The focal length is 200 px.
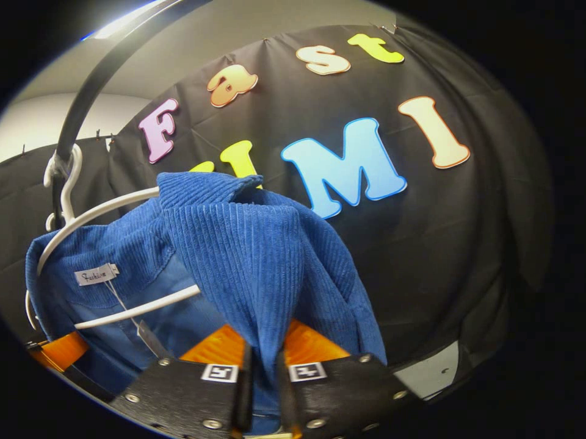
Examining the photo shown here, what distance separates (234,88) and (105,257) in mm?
796

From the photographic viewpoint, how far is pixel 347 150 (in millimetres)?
571

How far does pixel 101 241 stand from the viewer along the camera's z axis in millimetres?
107

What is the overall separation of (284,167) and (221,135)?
28.9 centimetres

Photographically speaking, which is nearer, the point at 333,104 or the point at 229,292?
the point at 229,292

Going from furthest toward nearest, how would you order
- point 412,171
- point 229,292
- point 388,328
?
point 388,328 → point 412,171 → point 229,292

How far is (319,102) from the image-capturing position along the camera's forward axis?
0.551 metres

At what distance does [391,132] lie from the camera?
52.4 centimetres

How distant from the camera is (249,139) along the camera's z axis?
0.622 meters

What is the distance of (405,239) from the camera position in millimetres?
577

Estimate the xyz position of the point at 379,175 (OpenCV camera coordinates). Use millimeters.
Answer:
(280, -157, 564)

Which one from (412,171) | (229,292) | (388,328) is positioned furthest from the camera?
(388,328)

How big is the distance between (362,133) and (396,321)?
31.26 inches

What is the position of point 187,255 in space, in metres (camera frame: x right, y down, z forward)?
(-0.056, 0.022, 0.091)

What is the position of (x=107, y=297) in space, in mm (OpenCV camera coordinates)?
(-154, 77, 95)

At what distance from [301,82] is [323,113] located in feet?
0.583

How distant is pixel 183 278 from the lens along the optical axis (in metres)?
0.127

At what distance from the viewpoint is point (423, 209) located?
546 millimetres

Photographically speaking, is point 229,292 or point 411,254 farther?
point 411,254

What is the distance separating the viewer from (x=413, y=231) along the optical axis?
566mm

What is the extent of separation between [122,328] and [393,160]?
0.731m

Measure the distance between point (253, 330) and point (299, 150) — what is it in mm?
601

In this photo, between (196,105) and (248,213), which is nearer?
(248,213)
